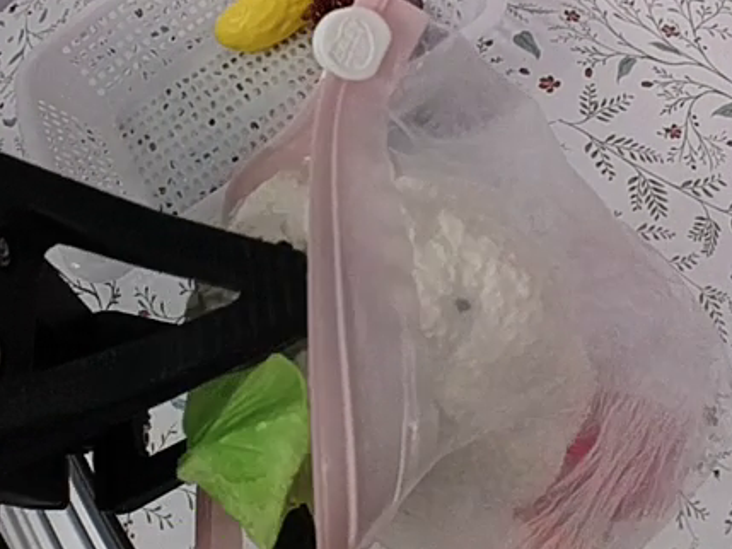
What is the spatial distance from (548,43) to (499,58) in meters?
0.05

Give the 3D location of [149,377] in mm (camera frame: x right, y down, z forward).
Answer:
(-38, 19, 97)

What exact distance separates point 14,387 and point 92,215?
0.04m

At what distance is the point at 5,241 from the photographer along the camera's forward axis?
102mm

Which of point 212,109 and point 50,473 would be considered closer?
point 50,473

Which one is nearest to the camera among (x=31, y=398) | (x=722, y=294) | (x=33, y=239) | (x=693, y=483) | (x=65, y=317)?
(x=31, y=398)

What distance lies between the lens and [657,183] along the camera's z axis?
39.5 cm

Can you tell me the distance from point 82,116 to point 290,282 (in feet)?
1.53

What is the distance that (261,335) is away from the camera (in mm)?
107

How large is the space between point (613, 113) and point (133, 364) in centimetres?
42.4

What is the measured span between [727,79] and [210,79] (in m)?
0.46

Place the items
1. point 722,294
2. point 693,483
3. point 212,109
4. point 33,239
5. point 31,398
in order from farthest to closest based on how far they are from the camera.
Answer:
point 212,109 > point 722,294 > point 693,483 > point 33,239 > point 31,398

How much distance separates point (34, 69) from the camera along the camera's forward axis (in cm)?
42.2

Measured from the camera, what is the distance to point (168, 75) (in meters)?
0.51

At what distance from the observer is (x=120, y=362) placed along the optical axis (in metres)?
0.10

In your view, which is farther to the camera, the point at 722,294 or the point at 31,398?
the point at 722,294

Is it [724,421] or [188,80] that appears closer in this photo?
[724,421]

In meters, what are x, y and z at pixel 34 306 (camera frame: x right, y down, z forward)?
(-0.067, 0.007, 0.104)

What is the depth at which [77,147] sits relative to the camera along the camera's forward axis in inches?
17.41

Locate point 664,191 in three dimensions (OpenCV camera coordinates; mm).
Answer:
(223, -57, 391)

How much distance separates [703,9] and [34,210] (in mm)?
550

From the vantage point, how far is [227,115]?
48.3cm

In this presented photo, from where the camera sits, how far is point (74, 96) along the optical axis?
469 mm
